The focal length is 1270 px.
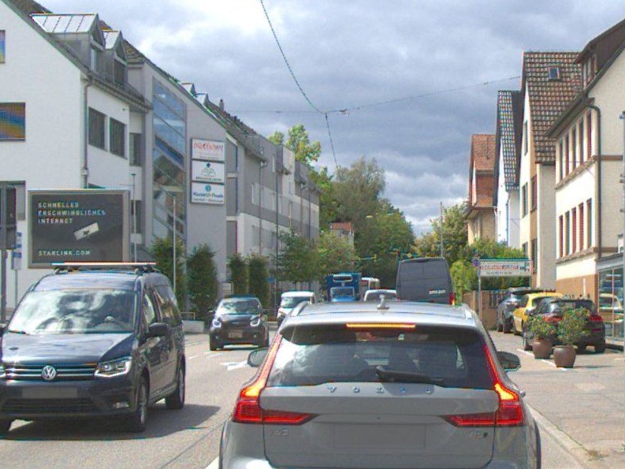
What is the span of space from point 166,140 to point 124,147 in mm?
3793

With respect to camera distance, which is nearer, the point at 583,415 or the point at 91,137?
the point at 583,415

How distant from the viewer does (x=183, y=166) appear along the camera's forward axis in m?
66.7

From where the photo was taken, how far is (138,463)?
11800 millimetres

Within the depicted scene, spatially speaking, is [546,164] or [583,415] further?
[546,164]

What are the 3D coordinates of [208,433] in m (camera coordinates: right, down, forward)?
(-1.17, 2.15, 14.50)

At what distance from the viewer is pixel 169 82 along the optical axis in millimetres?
66398

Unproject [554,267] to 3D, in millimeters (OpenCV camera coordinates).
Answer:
(10939, 1422, 56862)

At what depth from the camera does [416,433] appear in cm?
659

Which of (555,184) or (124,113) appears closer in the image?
(555,184)

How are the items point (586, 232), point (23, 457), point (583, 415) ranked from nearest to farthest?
point (23, 457), point (583, 415), point (586, 232)

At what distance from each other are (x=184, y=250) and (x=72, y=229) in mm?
8699

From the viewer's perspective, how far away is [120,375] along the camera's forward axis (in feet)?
47.7

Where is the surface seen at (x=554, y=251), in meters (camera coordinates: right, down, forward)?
(10.93, 0.72, 56.92)

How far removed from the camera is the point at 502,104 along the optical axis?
7728 centimetres

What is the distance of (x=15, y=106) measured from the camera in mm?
56607

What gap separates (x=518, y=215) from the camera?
2878 inches

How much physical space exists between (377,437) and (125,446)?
23.2 feet

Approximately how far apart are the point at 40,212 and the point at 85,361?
1411 inches

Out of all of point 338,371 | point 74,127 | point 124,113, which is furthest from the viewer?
point 124,113

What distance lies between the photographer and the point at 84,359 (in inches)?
569

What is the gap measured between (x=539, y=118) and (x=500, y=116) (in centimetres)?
1985

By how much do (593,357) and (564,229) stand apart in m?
19.0
